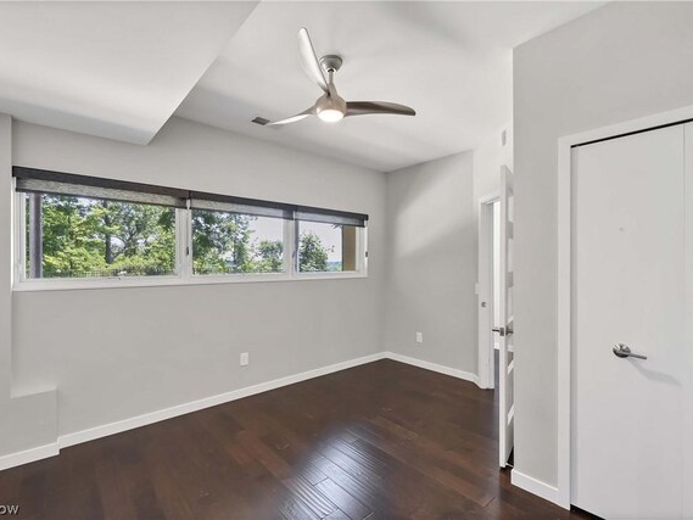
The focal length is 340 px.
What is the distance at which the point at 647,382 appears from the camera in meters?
1.66

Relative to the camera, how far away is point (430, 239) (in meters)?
4.26

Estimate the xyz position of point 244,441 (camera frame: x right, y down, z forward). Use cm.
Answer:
(-77, 135, 250)

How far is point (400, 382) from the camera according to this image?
12.3 feet

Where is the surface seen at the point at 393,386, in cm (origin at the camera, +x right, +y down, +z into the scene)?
(50, 136, 365)

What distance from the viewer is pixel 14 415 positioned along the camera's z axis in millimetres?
2148

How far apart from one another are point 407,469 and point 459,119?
9.18 feet

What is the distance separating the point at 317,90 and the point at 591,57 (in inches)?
64.5

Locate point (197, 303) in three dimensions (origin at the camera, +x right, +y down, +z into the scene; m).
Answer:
(-1.37, 0.40, 3.05)

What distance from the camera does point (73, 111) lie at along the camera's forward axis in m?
2.09

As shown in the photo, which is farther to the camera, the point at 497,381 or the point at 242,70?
the point at 497,381

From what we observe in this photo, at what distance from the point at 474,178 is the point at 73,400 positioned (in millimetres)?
4190

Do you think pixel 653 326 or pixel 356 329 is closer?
pixel 653 326

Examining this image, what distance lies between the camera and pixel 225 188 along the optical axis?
3227mm

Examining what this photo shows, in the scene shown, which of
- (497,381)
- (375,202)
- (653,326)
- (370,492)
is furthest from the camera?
(375,202)

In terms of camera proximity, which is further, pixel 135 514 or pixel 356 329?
pixel 356 329

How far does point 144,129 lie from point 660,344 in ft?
10.8

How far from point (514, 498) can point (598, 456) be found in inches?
20.1

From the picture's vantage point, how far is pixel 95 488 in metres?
1.94

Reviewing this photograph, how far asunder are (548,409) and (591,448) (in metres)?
0.24

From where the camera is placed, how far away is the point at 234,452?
2.35 m

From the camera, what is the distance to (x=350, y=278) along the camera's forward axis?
434 centimetres

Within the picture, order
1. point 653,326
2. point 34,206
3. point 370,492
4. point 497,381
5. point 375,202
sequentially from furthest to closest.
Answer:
point 375,202
point 497,381
point 34,206
point 370,492
point 653,326
